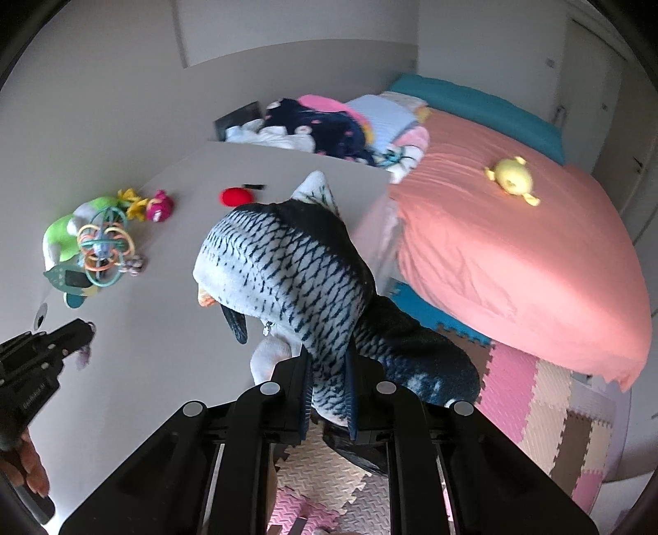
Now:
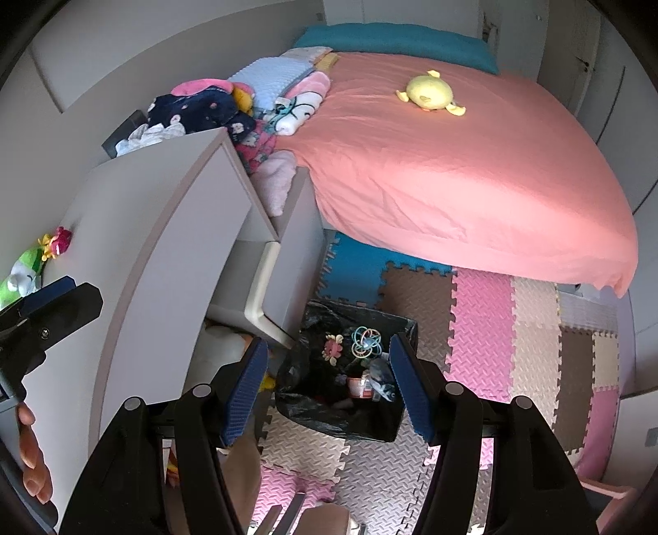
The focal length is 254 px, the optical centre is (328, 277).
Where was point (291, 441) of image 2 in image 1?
[311, 468]
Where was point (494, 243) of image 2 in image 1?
[535, 328]
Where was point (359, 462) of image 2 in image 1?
[369, 499]
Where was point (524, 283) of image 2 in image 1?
[546, 366]
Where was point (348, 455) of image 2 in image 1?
[362, 491]
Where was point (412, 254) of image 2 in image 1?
[463, 320]
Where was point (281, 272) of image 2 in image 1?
hidden
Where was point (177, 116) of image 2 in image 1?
[306, 128]
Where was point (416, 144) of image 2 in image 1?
[499, 227]
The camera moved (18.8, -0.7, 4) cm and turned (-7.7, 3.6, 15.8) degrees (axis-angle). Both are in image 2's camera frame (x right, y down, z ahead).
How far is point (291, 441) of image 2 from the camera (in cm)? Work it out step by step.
Same point in image 1: (311, 468)
Lens distortion: too large to triangulate
Depth ≈ 72.9 cm
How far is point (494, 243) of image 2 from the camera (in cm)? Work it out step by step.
Same point in image 1: (535, 328)
Lens distortion: too large to triangulate
Depth ≈ 72.9 cm
